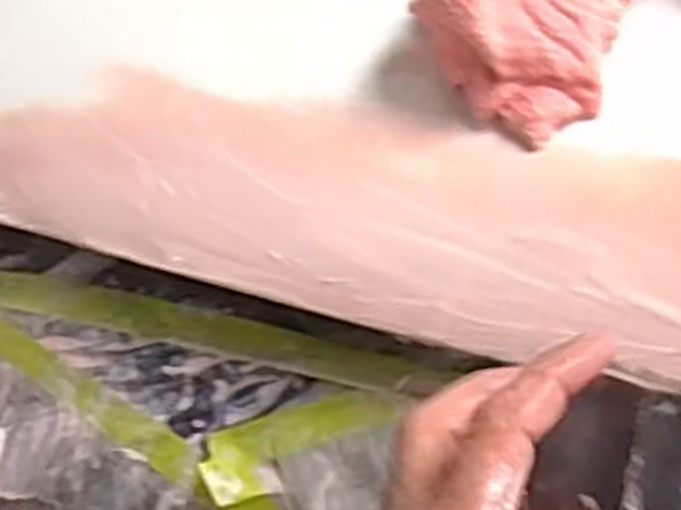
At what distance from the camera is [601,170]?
371 millimetres

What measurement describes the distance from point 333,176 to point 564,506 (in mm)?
171

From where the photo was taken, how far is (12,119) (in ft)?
1.481

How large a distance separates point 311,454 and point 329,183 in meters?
0.112

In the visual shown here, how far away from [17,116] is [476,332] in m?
0.227

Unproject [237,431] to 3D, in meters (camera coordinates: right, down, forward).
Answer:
(-0.042, 0.075, 0.431)

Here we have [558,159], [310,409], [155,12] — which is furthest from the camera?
[155,12]

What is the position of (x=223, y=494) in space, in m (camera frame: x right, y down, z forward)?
(-0.046, 0.098, 0.420)

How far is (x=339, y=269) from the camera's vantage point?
1.269 ft

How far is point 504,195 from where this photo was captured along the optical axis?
1.235 feet

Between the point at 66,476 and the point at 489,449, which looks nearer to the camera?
the point at 489,449

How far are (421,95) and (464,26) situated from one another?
0.045m

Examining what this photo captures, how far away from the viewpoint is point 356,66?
0.423 metres

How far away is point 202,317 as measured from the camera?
0.447 meters

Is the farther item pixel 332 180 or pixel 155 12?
pixel 155 12

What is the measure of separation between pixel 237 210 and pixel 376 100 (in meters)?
0.073

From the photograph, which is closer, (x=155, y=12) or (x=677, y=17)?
(x=677, y=17)

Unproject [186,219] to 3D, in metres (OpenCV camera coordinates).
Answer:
(-0.061, -0.015, 0.413)

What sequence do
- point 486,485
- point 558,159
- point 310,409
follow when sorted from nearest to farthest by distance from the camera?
point 486,485 < point 558,159 < point 310,409

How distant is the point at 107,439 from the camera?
459 mm

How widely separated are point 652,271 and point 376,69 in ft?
0.491

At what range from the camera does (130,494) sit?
0.457m

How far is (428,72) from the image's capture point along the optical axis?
16.24 inches
